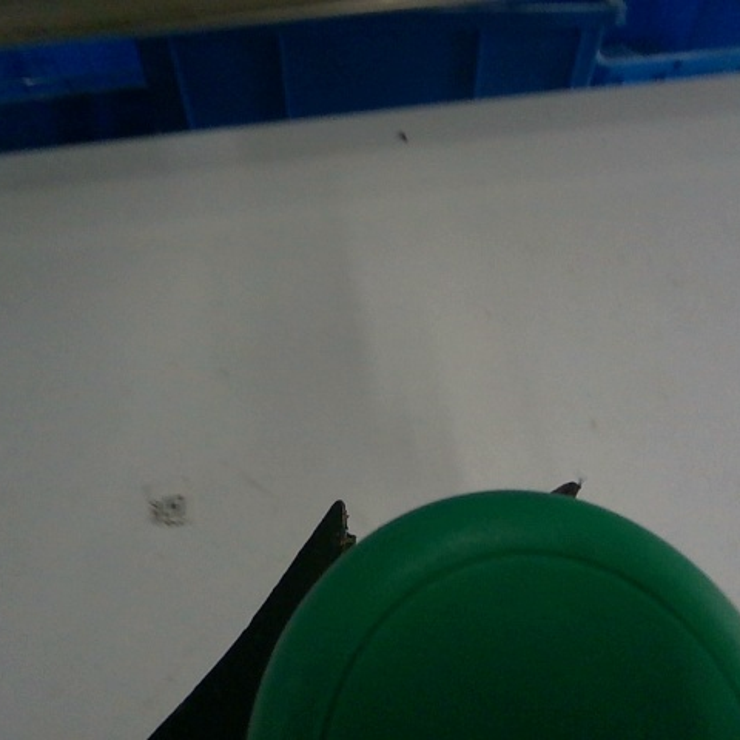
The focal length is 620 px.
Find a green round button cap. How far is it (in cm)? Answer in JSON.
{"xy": [506, 615], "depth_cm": 6.6}
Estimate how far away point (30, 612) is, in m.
0.221
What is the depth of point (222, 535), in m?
0.235
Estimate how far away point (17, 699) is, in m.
0.207
